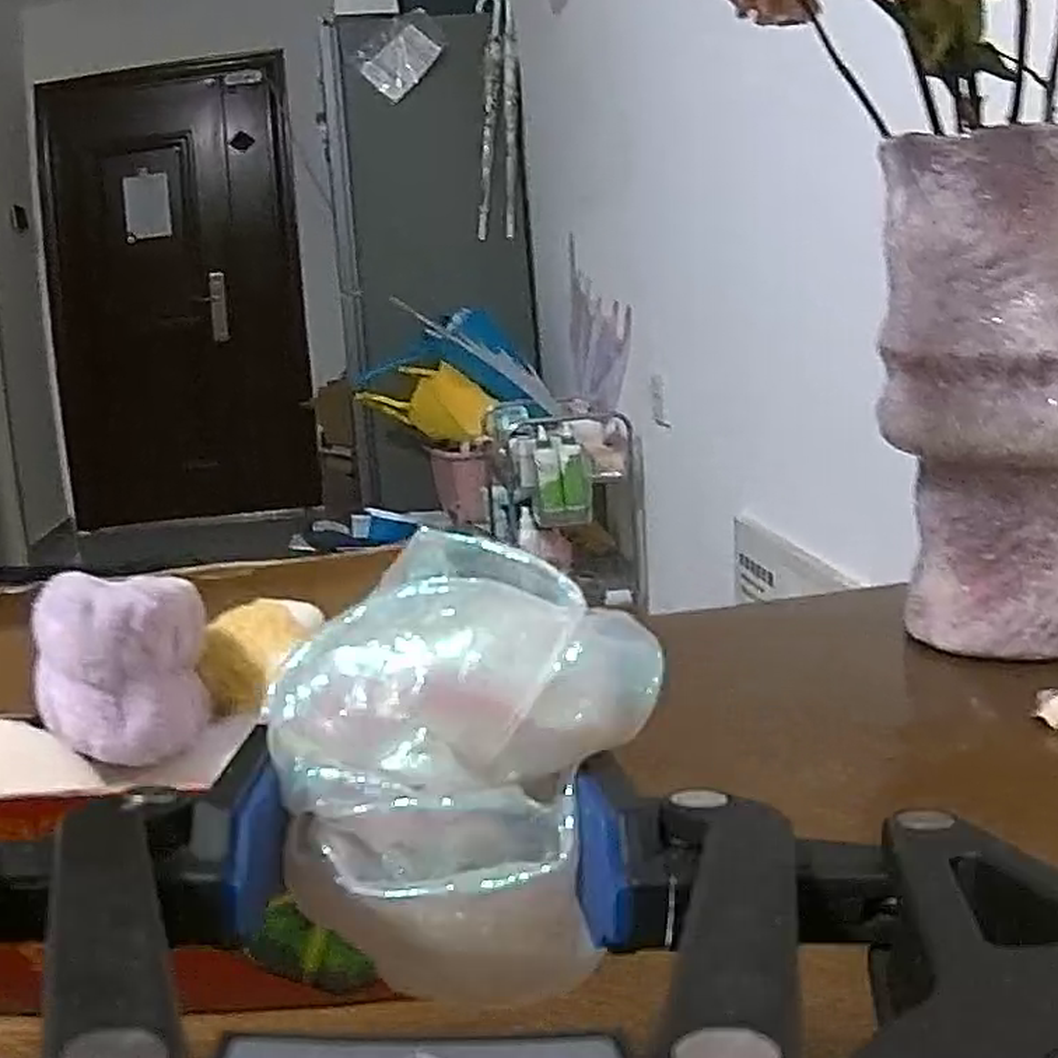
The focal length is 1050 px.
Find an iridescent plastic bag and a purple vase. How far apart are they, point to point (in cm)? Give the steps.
Iridescent plastic bag: at (434, 724), depth ≈ 12.5 cm
Purple vase: at (1009, 339), depth ≈ 39.1 cm
Gap across the image ≈ 26.6 cm
Depth gap = 39.1 - 12.5 = 26.6 cm
Straight-line distance = √(gap across the image² + depth gap²) = √(26.6² + 26.6²) = 37.6 cm
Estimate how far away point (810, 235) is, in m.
1.118
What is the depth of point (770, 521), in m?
1.354
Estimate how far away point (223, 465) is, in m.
4.851
